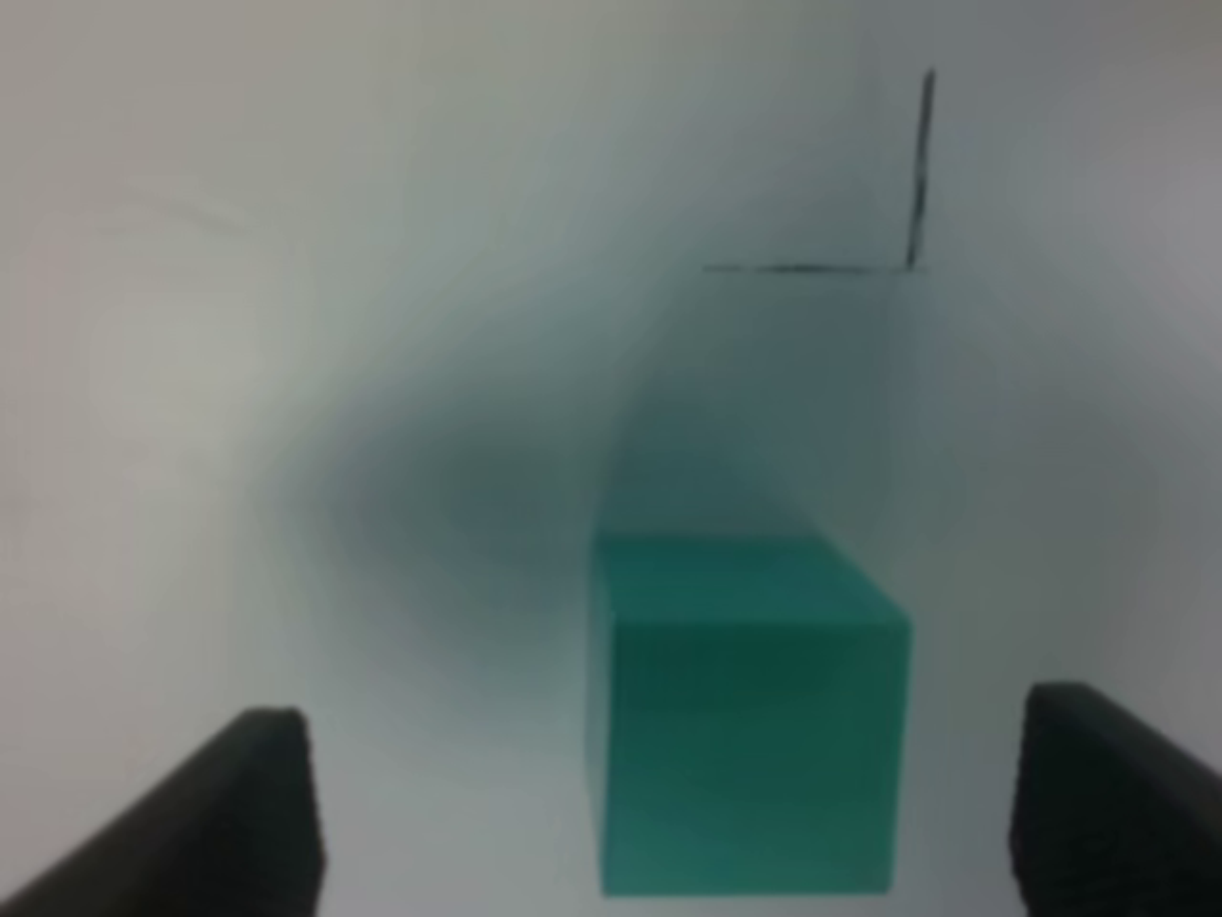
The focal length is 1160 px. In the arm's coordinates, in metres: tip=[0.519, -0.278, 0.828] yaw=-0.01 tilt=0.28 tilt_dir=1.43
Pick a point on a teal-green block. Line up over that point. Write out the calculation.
Teal-green block: pixel (749, 660)
Where the gripper would land: (619, 674)
Error right in the picture ≈ 0.016 m
Error up in the picture ≈ 0.002 m
Picture right, in the arm's axes = (cos(yaw), sin(yaw)) = (cos(-0.01), sin(-0.01)) = (1.000, -0.010)
Picture up, in the arm's axes = (-sin(yaw), cos(yaw)) = (0.010, 1.000)
Move = error right * picture right + error up * picture up = 0.016 * (1.000, -0.010) + 0.002 * (0.010, 1.000) = (0.016, 0.002) m
New position = tip + move = (0.519, -0.278) + (0.016, 0.002) = (0.535, -0.276) m
Length of the move = sqrt(0.016^2 + 0.002^2) = 0.016 m
Already lined up (within 0.02 m)? 0.016 < 0.02, so yes
